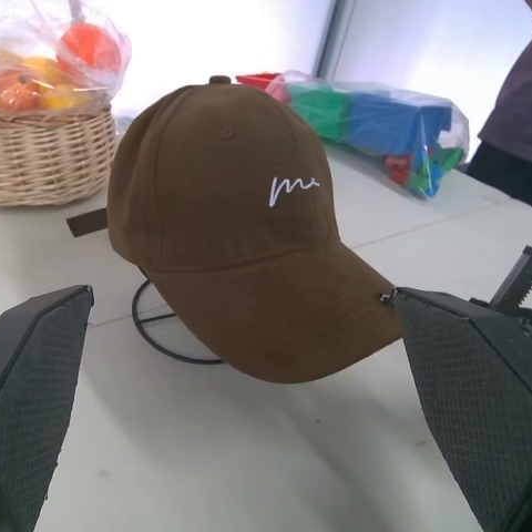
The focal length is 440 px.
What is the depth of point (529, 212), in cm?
68.4
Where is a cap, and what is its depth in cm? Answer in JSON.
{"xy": [221, 200], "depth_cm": 25.4}
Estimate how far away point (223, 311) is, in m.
0.251
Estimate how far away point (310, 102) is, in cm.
73.2
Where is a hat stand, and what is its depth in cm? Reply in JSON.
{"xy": [140, 321], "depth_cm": 36.3}
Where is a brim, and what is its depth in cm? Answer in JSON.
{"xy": [297, 316], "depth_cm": 23.9}
